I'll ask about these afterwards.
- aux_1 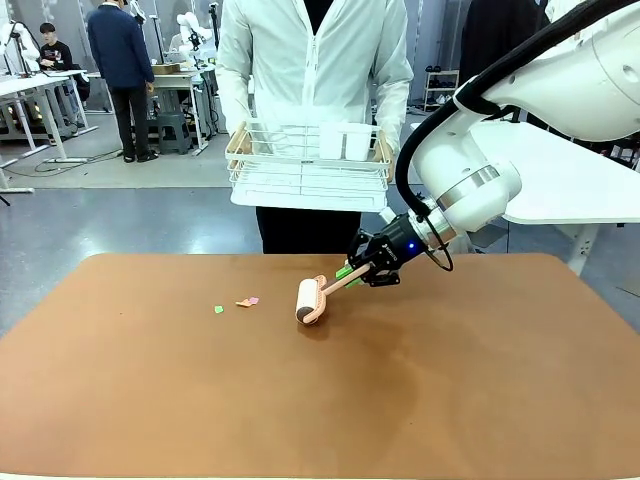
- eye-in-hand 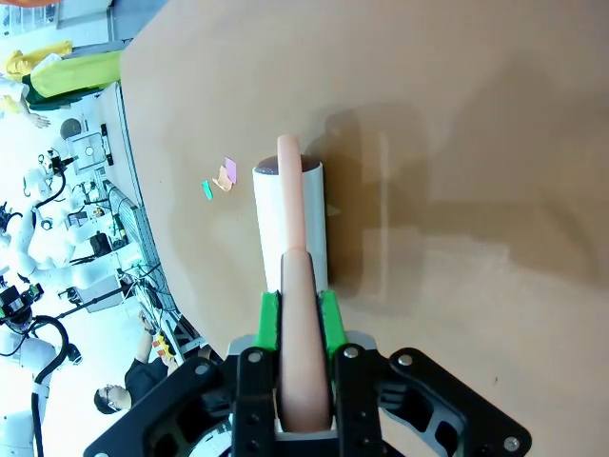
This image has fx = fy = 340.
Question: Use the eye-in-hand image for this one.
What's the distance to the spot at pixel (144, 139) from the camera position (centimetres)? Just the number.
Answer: 57.7

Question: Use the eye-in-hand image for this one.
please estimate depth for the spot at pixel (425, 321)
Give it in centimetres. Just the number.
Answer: 18.8

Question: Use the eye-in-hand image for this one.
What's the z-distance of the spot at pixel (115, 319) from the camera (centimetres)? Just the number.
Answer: 330.8

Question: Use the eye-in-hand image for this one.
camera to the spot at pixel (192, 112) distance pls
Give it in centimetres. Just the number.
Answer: 36.4

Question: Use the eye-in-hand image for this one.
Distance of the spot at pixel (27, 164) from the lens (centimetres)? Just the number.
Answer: 319.2

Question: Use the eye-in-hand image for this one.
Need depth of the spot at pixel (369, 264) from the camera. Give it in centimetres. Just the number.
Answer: 21.2

